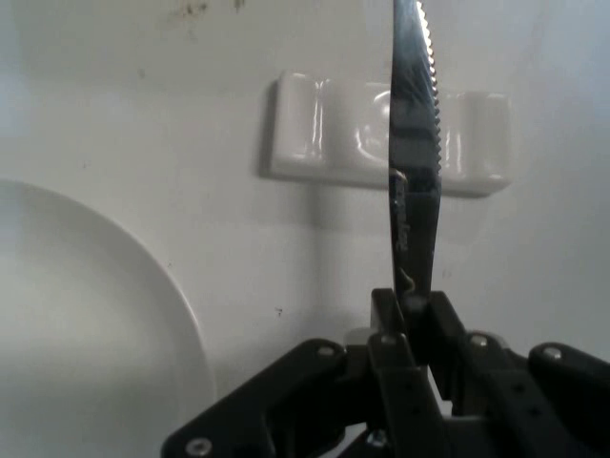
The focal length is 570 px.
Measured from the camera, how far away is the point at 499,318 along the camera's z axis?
25.5 centimetres

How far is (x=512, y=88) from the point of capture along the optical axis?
10.39 inches

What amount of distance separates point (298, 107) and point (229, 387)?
11.9 centimetres

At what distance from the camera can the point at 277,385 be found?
12.2 cm

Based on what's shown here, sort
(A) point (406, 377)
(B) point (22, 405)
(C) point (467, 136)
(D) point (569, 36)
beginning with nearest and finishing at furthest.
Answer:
(A) point (406, 377)
(B) point (22, 405)
(C) point (467, 136)
(D) point (569, 36)

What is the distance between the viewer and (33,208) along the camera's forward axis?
216mm

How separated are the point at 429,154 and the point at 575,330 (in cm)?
14.1

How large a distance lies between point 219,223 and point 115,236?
1.68 inches

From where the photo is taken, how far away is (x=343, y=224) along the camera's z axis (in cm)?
24.9

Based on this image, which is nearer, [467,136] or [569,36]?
[467,136]

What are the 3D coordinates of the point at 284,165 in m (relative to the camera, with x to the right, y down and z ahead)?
(-0.009, -0.026, 0.236)

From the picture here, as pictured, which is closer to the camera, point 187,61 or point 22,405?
point 22,405

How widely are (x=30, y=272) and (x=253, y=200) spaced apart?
91 mm

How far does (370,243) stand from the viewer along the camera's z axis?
25.0 centimetres

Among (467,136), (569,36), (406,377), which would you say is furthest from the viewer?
(569,36)

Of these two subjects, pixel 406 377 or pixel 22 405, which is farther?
pixel 22 405

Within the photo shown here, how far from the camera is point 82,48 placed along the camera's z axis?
0.24 metres

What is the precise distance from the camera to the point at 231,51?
24.8cm

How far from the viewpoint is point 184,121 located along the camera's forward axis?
243 millimetres

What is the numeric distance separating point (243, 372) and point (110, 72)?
0.447 feet

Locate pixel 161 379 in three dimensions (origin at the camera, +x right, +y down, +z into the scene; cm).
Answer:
(-5.6, 5.9, 22.7)

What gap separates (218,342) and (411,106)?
12.8 cm

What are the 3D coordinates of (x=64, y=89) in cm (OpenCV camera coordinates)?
(-9.9, -5.7, 23.8)
